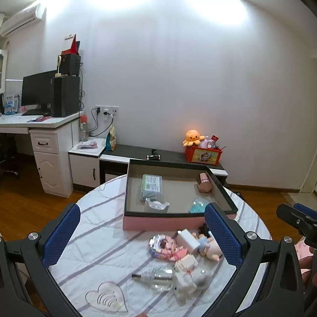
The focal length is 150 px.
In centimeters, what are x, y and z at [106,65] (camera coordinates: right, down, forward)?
(-47.7, -90.9, 119.2)

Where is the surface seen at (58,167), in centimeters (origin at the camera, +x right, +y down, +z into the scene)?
(-83.1, 7.3, 105.1)

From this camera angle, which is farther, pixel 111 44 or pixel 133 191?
pixel 111 44

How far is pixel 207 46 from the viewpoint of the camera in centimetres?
113.8

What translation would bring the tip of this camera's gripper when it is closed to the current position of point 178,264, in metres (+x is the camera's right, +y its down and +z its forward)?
(0.059, 0.155, 0.096)

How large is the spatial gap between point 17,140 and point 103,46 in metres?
1.752

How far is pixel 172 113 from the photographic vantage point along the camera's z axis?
143.1cm

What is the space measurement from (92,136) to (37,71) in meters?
1.125

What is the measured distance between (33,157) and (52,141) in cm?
111.7

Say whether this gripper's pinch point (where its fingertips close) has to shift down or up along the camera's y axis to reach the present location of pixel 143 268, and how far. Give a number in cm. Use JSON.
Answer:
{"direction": "down", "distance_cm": 16.5}

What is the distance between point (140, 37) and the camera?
1088mm

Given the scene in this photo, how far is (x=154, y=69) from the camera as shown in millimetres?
1244

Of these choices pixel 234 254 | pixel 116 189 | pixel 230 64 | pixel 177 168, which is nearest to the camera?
pixel 234 254

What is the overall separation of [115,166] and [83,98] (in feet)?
2.598

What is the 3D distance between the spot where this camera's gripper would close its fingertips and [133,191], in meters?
0.301

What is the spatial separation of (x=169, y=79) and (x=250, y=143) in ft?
3.921

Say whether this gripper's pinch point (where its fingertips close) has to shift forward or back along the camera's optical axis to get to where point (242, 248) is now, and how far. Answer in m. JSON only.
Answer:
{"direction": "back", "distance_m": 0.069}

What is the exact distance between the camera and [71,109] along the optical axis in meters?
1.150

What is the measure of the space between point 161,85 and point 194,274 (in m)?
1.426

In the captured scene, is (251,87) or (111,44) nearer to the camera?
(111,44)

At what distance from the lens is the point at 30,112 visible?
1.153 metres

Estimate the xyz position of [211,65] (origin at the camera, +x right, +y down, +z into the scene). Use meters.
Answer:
(0.554, -0.924, 1.227)

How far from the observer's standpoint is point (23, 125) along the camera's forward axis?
84.9 centimetres

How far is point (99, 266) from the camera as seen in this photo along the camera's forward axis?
0.664 feet

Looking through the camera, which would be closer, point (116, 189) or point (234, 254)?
point (234, 254)

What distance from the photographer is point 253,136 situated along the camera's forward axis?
155.0cm

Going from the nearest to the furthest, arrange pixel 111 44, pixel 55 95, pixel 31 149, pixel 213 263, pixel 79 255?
pixel 79 255 → pixel 213 263 → pixel 55 95 → pixel 111 44 → pixel 31 149
